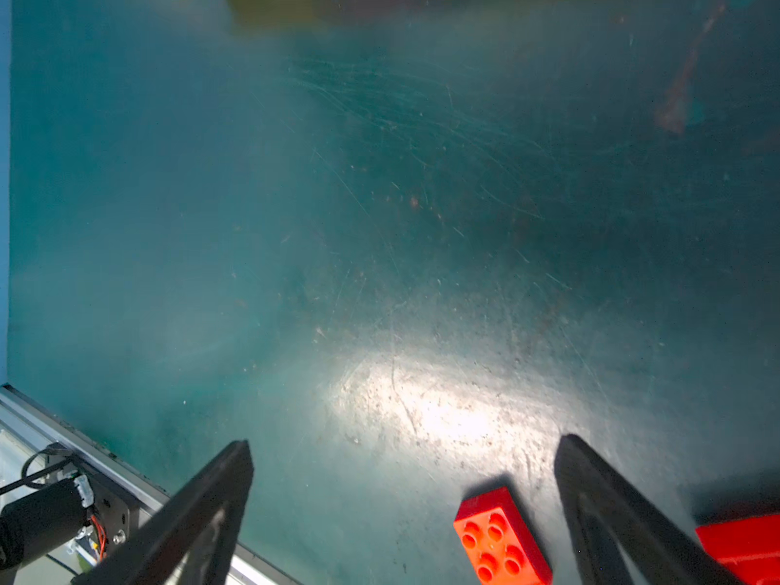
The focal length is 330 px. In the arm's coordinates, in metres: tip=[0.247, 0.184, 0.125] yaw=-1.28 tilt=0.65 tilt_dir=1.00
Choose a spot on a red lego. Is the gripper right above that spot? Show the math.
Red lego: pixel (498, 543)
Going straight down, the gripper lands at: (470, 364)
Gap right in the picture ≈ 0.017 m
Gap up in the picture ≈ -0.081 m
Picture right, in the arm's axes = (cos(yaw), sin(yaw)) = (cos(-1.28), sin(-1.28)) = (0.287, -0.958)
Picture up, in the arm's axes = (-sin(yaw), cos(yaw)) = (0.958, 0.287)
Move = gap right * picture right + gap up * picture up = 0.017 * (0.287, -0.958) + (-0.081) * (0.958, 0.287) = (-0.073, -0.040) m
Goal = tip + move = (0.247, 0.184) + (-0.073, -0.040) = (0.174, 0.144) m
Length of the move = sqrt((-0.073)^2 + (-0.040)^2) = 0.083 m
Lined up (within 0.02 m)? 0.083 >= 0.02, so no
